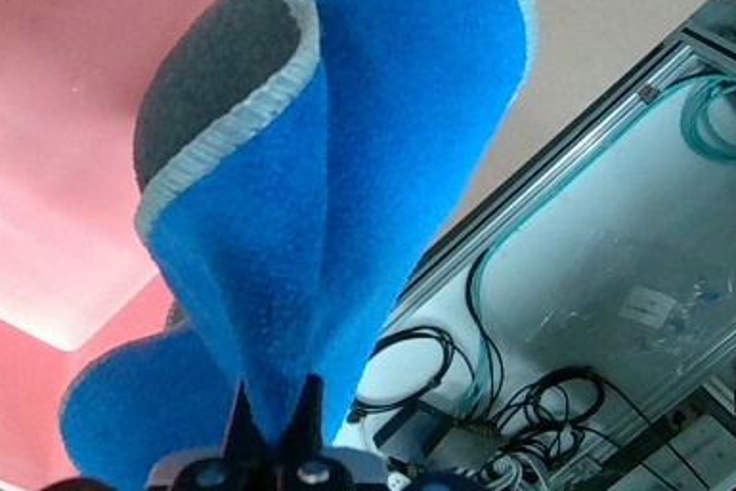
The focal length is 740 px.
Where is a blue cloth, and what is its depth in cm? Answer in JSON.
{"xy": [295, 205], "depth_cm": 13.8}
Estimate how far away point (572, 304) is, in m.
1.524
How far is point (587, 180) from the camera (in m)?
1.386
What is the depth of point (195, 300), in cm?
14.6
